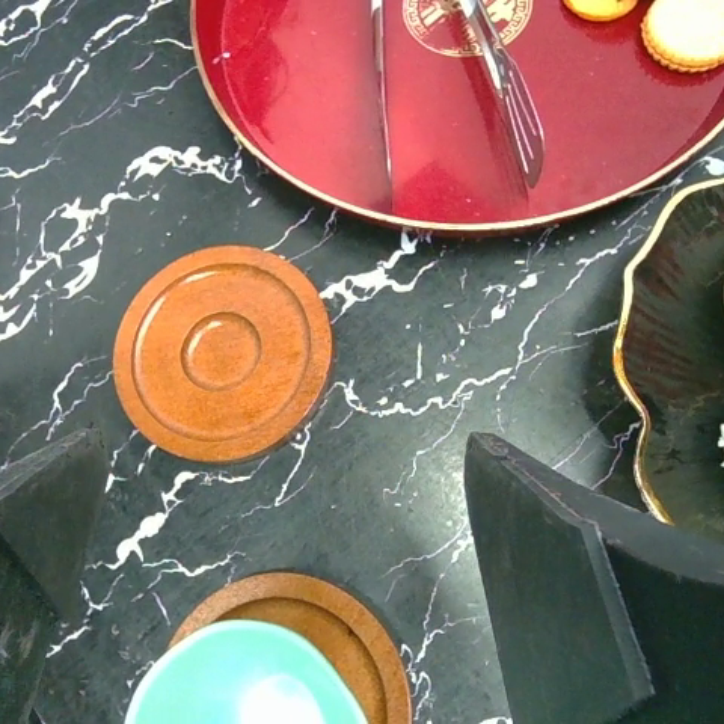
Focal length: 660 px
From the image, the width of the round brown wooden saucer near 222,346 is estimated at 0.108 m.
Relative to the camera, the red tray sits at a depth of 0.328 m.
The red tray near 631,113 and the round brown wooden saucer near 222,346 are 0.237 m apart.
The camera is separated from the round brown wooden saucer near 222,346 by 0.322 m.
